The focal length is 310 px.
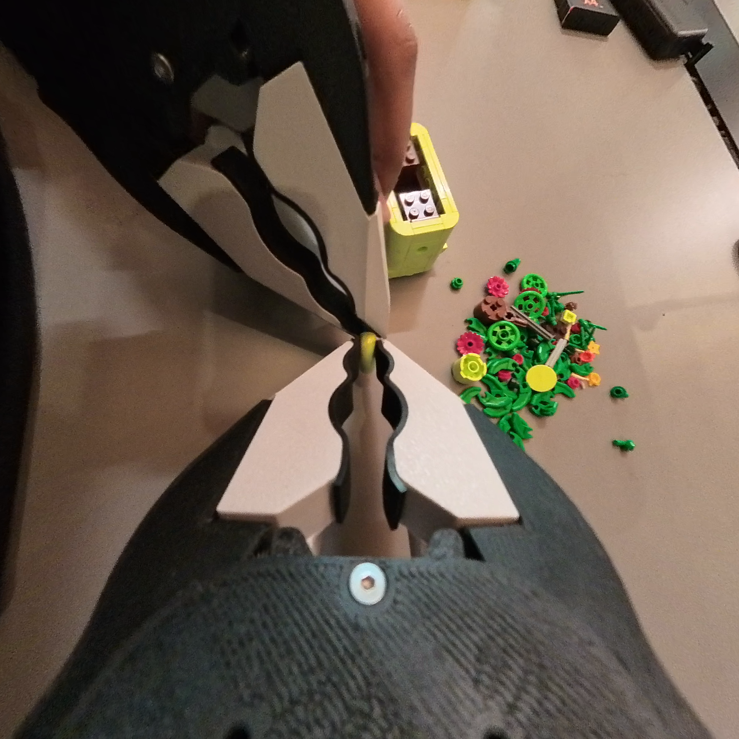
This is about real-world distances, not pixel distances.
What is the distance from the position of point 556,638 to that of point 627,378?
0.725 feet

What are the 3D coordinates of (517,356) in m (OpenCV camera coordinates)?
(0.090, -0.008, 0.189)

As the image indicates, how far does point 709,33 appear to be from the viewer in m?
0.352

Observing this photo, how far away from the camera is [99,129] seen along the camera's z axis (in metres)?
0.094

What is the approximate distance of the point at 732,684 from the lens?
169mm

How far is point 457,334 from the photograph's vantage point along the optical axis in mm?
189

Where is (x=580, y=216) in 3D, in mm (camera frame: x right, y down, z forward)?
(161, -117, 236)

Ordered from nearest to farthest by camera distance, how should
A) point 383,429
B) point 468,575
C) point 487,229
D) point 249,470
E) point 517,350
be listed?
1. point 468,575
2. point 249,470
3. point 383,429
4. point 517,350
5. point 487,229

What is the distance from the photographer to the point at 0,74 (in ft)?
0.554

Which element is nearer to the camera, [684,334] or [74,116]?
[74,116]

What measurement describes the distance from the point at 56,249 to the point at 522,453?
0.222 m

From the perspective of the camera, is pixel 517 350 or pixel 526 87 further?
pixel 526 87

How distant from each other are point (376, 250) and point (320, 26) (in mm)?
58

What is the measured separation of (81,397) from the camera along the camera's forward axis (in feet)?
0.460

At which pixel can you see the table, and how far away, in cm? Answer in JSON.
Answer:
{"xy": [599, 180], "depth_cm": 25.1}

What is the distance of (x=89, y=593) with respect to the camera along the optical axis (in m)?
0.124

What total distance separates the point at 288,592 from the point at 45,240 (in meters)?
0.206

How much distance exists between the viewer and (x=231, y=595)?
1.90 inches
